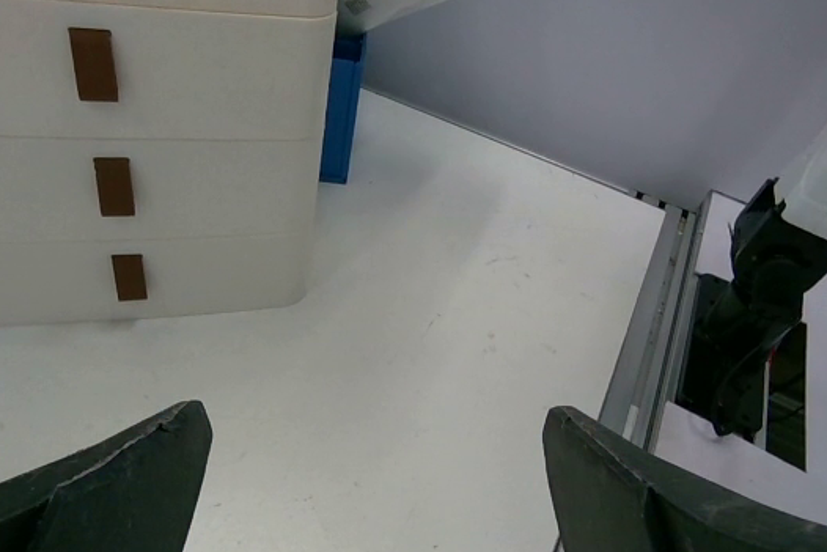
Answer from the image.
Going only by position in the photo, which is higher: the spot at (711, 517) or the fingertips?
the fingertips

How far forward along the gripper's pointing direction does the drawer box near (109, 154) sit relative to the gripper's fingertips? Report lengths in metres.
0.24 m

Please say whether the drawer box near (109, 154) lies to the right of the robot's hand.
nope

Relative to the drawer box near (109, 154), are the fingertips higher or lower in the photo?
lower

